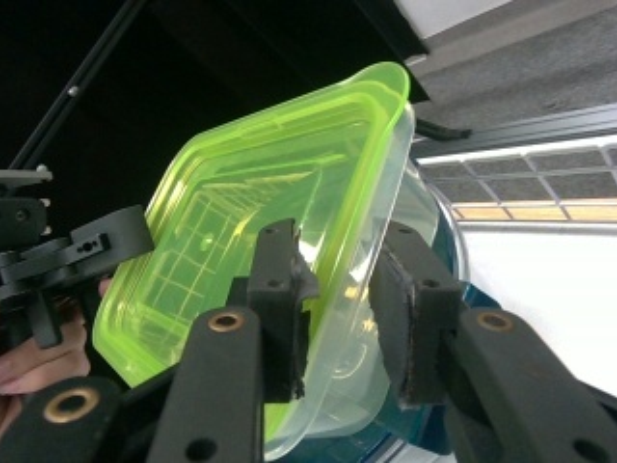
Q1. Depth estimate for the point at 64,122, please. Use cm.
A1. Approx. 102.8 cm

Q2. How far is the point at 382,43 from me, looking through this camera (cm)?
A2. Approx. 139.4 cm

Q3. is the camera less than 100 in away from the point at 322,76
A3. Yes

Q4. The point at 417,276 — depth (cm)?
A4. Approx. 7.6 cm

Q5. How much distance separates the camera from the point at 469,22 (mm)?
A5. Approx. 1709 mm

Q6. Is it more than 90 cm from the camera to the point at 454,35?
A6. Yes

